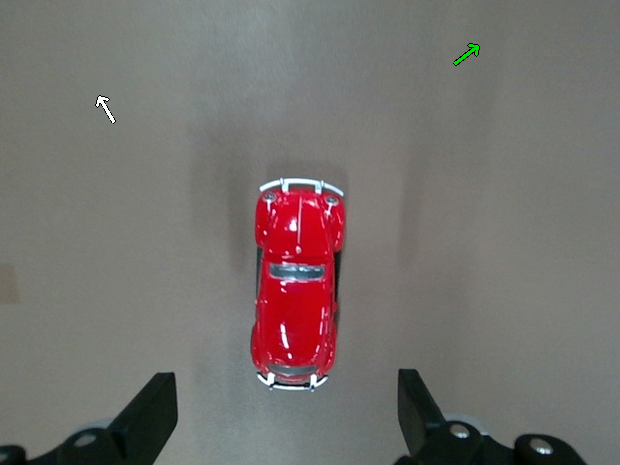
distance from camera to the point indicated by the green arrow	19.4 cm
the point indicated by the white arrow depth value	19.2 cm
